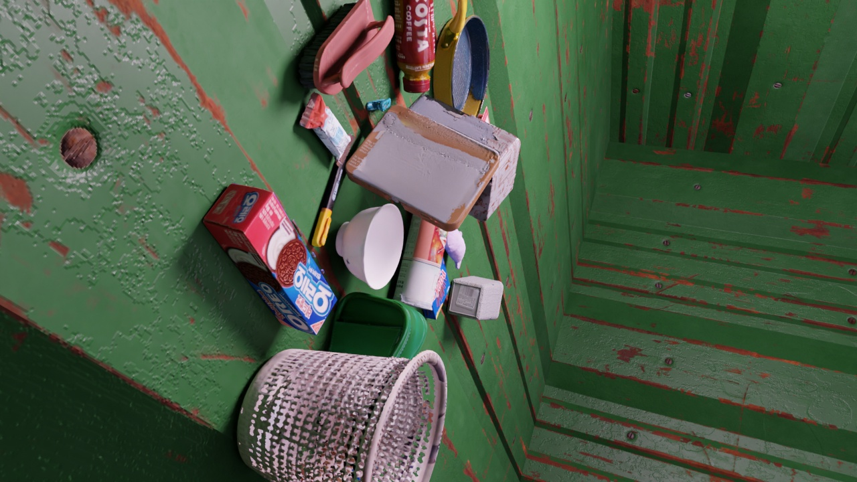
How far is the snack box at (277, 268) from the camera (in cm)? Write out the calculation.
Edges: (223, 191), (324, 323)
Physical size across the line of sight ~ 18.3 cm
Apparent size = sqrt((324 - 223)**2 + (323 - 191)**2) = 166 px
Focal length ~ 610 px
Depth = focal length * physical size / apparent size = 610 * 18.3 / 166 = 67.2 cm
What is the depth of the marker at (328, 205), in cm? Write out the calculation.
Edges: (339, 163), (316, 247)
Physical size across the line of sight ~ 11.3 cm
Apparent size = sqrt((339 - 316)**2 + (247 - 163)**2) = 87 px
Depth = focal length * physical size / apparent size = 610 * 11.3 / 87 = 79.2 cm
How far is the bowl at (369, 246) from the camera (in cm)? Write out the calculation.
Edges: (373, 207), (373, 289)
Physical size across the line of sight ~ 11.4 cm
Apparent size = 289 - 207 = 82 px
Depth = focal length * physical size / apparent size = 610 * 11.4 / 82 = 84.8 cm
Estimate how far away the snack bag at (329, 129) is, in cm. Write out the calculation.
Edges: (305, 105), (349, 151)
Physical size across the line of sight ~ 7.9 cm
Apparent size = sqrt((349 - 305)**2 + (151 - 105)**2) = 64 px
Depth = focal length * physical size / apparent size = 610 * 7.9 / 64 = 75.3 cm
